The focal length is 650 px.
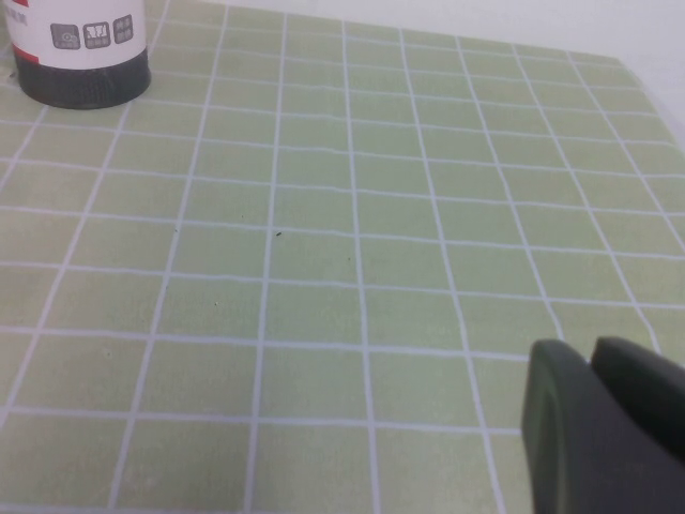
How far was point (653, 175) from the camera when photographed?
462 millimetres

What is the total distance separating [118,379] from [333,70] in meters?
0.335

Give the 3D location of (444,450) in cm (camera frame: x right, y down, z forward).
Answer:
(4.3, 7.4, 26.7)

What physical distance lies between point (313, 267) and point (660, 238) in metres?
0.222

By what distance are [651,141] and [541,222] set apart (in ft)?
0.542

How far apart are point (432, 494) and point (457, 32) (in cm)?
46.8

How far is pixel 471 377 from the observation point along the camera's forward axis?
0.299 metres

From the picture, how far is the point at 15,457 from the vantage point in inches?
9.54

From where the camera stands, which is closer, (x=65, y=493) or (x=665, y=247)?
(x=65, y=493)

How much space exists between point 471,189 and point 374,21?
0.255m

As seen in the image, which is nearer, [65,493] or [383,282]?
[65,493]

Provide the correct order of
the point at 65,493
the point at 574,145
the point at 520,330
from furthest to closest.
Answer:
1. the point at 574,145
2. the point at 520,330
3. the point at 65,493

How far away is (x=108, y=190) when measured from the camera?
372mm

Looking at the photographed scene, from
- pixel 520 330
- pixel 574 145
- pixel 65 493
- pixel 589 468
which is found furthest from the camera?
pixel 574 145

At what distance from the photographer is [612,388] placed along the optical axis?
0.098 m

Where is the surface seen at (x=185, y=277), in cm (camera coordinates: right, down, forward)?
(-7.7, 0.4, 32.5)

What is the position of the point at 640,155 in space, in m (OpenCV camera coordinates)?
(0.220, -0.084, 0.480)

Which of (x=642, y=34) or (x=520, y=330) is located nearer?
(x=520, y=330)

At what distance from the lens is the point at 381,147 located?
0.444 meters

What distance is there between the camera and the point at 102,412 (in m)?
0.261

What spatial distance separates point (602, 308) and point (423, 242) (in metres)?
0.101

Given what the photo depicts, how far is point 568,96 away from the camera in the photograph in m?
0.538

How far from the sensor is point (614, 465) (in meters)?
0.077
